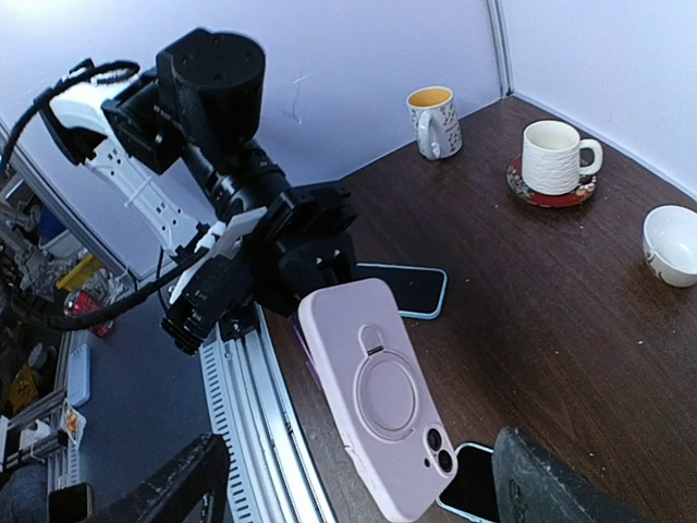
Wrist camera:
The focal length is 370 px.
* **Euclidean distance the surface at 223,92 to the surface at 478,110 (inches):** 28.7
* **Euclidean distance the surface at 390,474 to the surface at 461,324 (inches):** 11.8
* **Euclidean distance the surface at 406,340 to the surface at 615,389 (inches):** 11.4
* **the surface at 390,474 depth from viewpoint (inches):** 7.2
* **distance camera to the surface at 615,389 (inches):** 12.9
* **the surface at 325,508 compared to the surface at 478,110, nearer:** surface at 325,508
